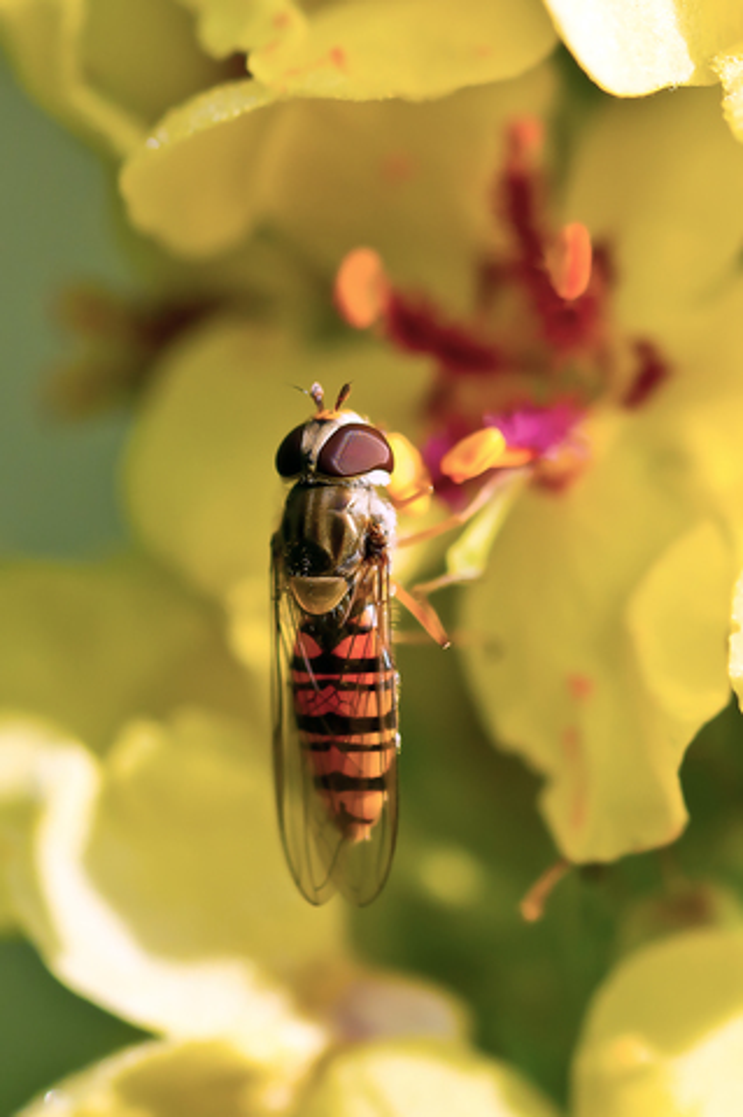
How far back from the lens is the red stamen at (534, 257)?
6.1 cm
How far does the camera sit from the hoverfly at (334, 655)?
5.8 cm
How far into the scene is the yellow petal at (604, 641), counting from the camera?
5.8 cm
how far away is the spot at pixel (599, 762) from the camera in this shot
5.7 cm
